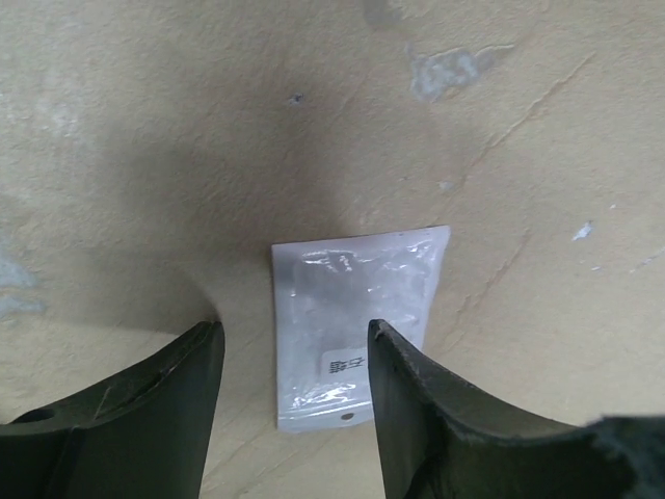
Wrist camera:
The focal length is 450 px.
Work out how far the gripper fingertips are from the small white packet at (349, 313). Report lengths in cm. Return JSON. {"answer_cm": 2.2}
